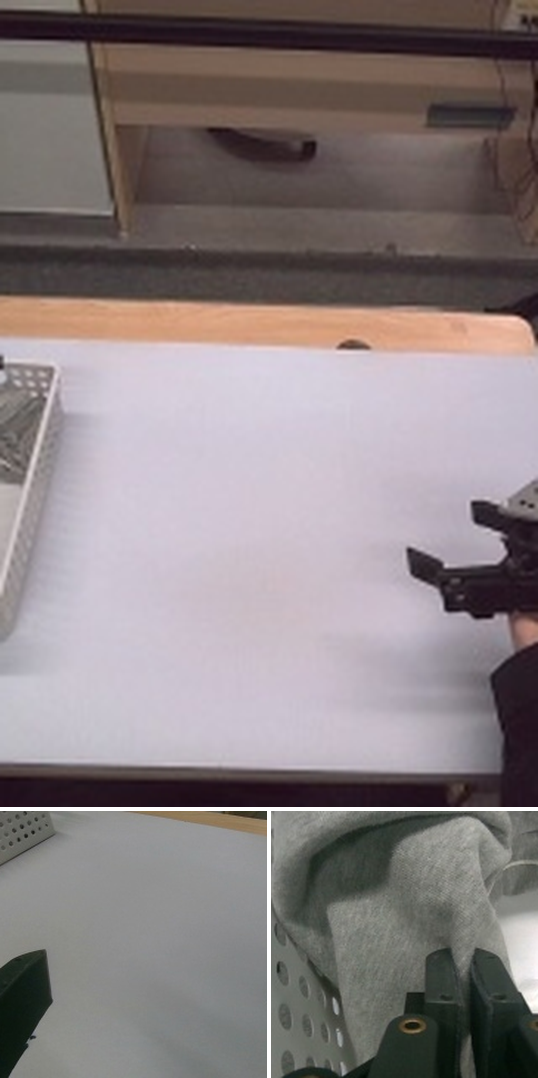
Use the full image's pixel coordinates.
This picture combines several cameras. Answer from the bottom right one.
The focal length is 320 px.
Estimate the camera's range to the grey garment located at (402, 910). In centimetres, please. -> ~10.6cm
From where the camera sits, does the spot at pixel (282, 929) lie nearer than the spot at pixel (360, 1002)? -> no
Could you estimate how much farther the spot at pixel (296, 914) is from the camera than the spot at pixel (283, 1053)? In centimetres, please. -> ~2.3cm
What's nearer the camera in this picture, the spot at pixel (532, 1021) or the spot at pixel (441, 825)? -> the spot at pixel (532, 1021)
